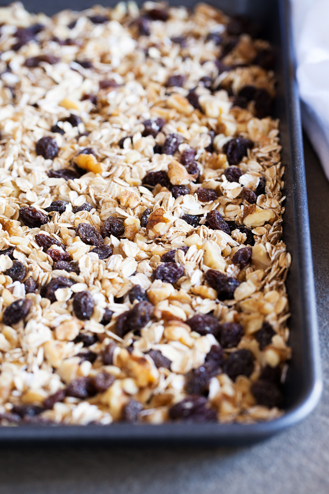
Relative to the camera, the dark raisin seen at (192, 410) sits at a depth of 22.8 cm.
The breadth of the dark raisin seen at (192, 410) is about 0.9 cm.
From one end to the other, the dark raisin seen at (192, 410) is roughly 1.5 cm.
